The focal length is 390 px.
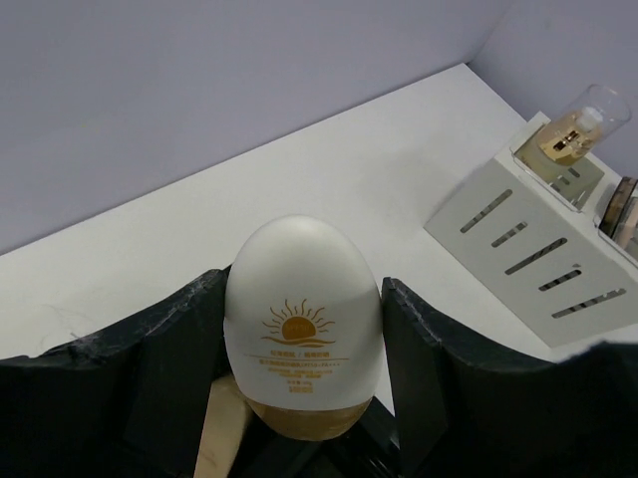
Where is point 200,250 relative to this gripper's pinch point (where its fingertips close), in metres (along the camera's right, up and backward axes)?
(-0.103, 0.009, -0.211)

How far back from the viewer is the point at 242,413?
203mm

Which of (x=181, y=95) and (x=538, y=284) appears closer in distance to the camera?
(x=181, y=95)

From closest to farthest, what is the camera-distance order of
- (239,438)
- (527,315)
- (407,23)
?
1. (239,438)
2. (527,315)
3. (407,23)

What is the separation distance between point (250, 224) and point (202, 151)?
0.084m

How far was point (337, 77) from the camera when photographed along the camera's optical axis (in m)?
0.435

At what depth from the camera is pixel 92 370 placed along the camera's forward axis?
0.207ft

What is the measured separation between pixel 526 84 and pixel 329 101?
1.202 ft

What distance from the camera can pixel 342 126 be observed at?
489mm

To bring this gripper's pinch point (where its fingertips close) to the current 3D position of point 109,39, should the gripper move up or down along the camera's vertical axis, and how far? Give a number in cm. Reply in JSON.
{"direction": "up", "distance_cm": 14.0}

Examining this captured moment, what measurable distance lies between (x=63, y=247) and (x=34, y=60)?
164mm

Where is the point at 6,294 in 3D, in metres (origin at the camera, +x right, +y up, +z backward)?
(-0.242, -0.040, -0.299)

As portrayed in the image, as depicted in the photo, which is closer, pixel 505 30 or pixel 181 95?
pixel 181 95

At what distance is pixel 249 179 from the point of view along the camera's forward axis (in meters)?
0.413

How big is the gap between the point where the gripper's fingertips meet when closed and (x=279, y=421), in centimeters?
5.3

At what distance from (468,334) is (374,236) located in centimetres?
33.4

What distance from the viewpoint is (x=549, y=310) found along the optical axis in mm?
389

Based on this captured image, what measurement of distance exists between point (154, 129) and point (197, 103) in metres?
0.042

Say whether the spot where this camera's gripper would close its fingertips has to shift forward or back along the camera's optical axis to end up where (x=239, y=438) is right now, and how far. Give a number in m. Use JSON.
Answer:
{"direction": "forward", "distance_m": 0.043}

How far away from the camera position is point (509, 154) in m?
0.344

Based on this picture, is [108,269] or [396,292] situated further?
[108,269]

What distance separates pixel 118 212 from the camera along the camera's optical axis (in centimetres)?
35.6

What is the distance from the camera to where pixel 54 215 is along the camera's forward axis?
31.9 cm

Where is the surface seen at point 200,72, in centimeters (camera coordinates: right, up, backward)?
(-9.1, 13.2, -30.1)

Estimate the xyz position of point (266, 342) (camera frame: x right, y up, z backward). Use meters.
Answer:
(-0.018, -0.035, -0.138)

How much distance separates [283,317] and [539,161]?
12.52 inches

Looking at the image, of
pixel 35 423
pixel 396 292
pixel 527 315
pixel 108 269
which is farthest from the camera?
pixel 527 315
